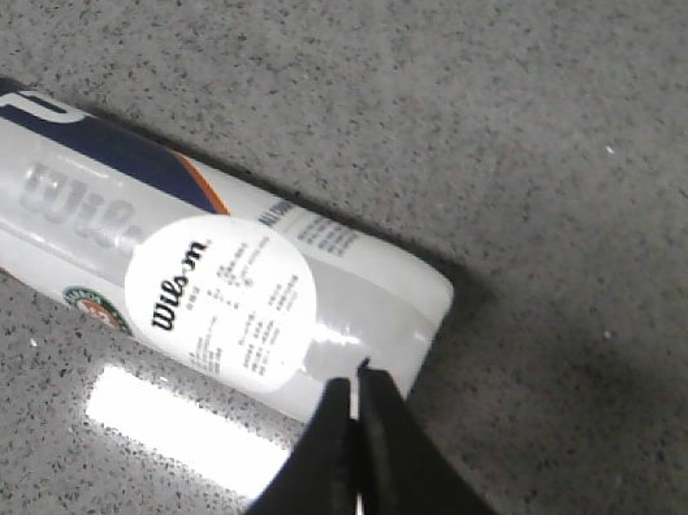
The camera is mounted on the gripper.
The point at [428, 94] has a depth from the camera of 30.2 cm.
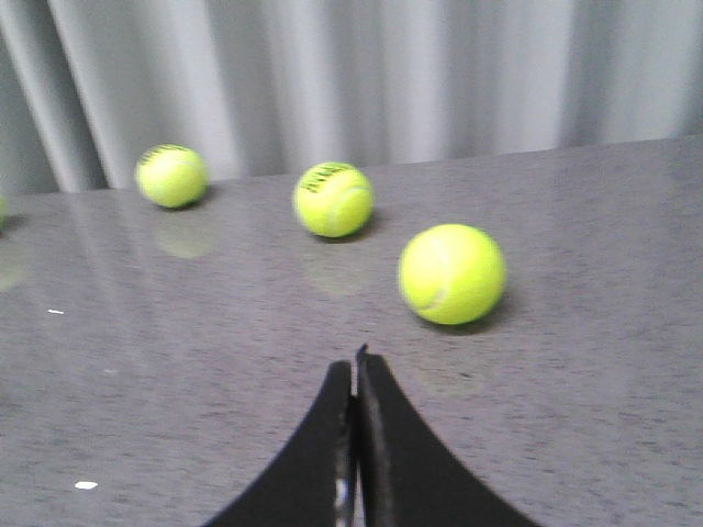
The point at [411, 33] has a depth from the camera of 58.5 cm.
